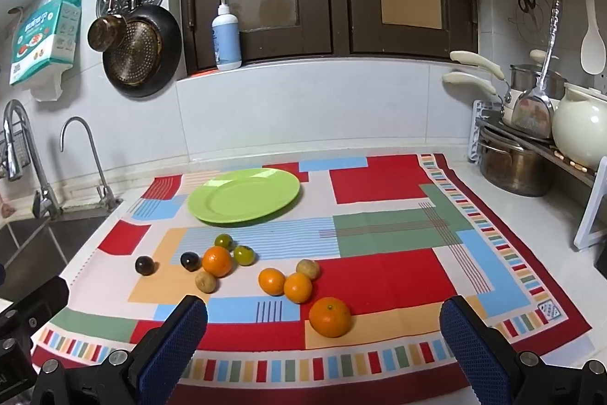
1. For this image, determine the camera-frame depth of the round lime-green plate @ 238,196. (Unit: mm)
539 mm.
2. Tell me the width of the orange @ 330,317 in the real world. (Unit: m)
0.043 m.
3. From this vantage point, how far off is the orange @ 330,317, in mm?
258 mm.
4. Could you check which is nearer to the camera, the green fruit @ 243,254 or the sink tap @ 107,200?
The green fruit.
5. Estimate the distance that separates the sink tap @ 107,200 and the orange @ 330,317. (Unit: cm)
63.1 cm.
